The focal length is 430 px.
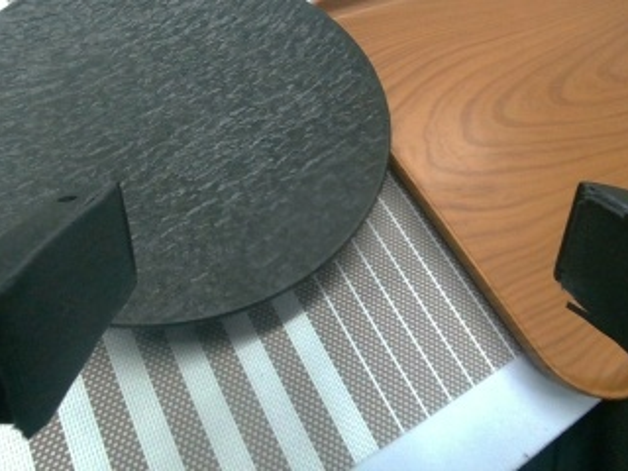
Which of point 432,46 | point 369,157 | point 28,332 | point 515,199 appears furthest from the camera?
point 432,46

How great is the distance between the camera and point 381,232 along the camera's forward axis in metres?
0.21

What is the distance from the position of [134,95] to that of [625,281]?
0.701 feet

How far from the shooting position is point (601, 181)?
0.23 m

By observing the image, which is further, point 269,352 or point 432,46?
point 432,46

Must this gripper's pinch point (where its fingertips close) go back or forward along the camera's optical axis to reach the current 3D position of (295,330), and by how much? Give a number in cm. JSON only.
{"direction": "forward", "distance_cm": 7.4}

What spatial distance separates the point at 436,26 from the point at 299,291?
0.20m

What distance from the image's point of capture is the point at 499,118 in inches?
9.65

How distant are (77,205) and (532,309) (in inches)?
7.61

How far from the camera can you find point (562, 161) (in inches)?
9.34

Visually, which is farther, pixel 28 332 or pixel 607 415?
pixel 607 415

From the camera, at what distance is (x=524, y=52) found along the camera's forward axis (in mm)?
274

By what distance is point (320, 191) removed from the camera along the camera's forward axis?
190 mm

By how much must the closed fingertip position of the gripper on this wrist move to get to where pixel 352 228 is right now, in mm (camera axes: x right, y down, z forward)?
(10, 2, 72)

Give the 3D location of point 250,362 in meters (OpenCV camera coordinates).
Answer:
(-0.026, 0.052, 0.174)

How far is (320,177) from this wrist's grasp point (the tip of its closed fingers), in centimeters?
8.9

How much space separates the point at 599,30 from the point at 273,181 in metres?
0.27

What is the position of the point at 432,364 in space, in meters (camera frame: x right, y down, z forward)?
(0.051, 0.056, 0.183)

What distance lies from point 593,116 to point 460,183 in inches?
4.28

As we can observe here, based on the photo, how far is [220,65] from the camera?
0.740 feet

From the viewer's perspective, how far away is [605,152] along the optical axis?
24.5 cm

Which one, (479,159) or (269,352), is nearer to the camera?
(269,352)

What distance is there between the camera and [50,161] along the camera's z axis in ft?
0.61

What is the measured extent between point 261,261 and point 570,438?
0.667ft

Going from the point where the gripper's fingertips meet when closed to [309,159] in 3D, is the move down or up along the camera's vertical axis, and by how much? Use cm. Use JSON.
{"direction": "up", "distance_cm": 3.1}

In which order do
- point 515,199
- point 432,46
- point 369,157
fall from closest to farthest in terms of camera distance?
point 369,157 < point 515,199 < point 432,46

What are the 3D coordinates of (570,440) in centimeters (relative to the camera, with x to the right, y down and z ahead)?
(14.3, 11.4, 23.4)
